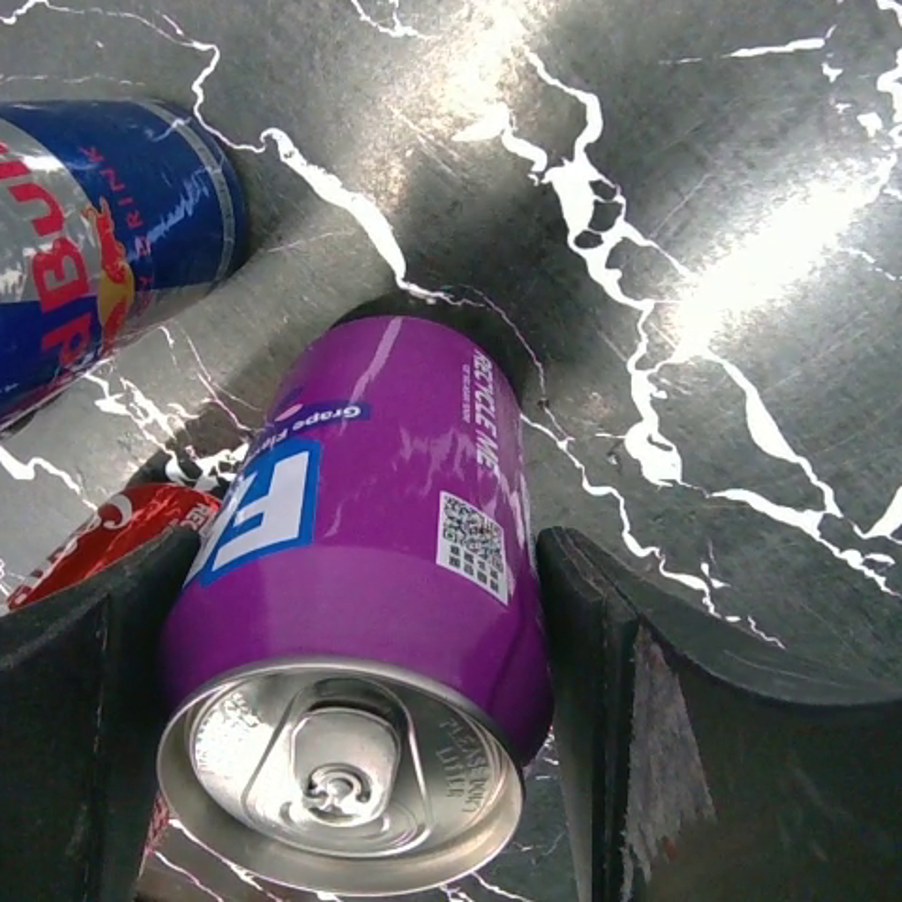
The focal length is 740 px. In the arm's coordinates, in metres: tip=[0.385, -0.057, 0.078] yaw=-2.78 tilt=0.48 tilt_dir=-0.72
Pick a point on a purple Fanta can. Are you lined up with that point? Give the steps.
Purple Fanta can: at (354, 658)
Going straight down, the gripper lands at: (370, 541)
Error right in the image ≈ 0.011 m (as if seen from straight overhead; perspective puts the point's pixel left of the landing spot)
Error up in the image ≈ 0.016 m (as if seen from straight overhead; perspective puts the point's pixel below the landing spot)
Image right, in the arm's axes = (cos(yaw), sin(yaw)) = (cos(-2.78), sin(-2.78)) = (-0.935, -0.354)
Image up, in the arm's axes = (-sin(yaw), cos(yaw)) = (0.354, -0.935)
Move = error right × image right + error up × image up = 0.011 × (-0.935, -0.354) + 0.016 × (0.354, -0.935) = (-0.005, -0.019) m
Goal = tip + move = (0.385, -0.057) + (-0.005, -0.019) = (0.380, -0.076) m
Length of the move = √((-0.005)² + (-0.019)²) = 0.01965 m
Lined up (within 0.02 m)? 0.01965 < 0.02, so yes
